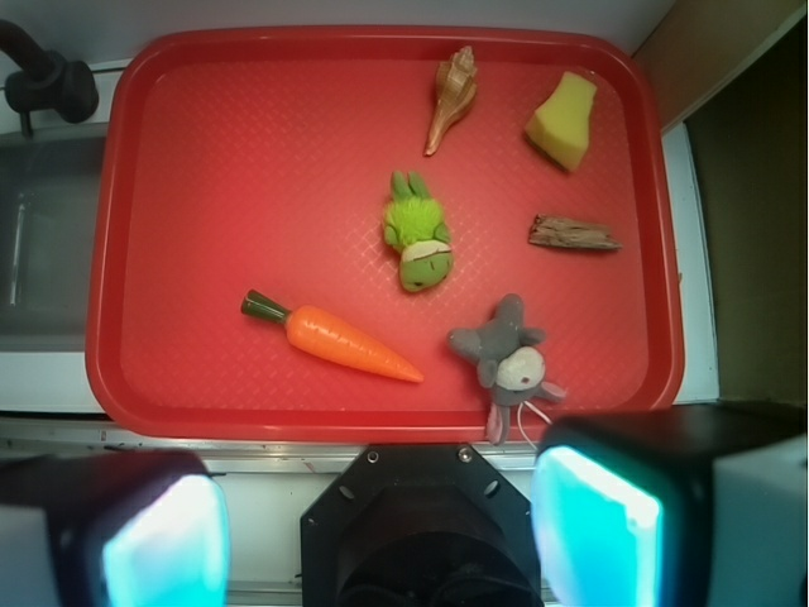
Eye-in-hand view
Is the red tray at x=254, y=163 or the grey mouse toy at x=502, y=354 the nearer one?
grey mouse toy
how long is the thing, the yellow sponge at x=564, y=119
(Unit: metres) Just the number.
0.060
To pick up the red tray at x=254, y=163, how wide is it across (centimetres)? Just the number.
40.7
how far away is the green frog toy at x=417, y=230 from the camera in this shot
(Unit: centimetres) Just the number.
26.9
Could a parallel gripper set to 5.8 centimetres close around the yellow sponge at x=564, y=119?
yes
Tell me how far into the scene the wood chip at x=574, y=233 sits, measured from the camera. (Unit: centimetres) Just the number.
28.6
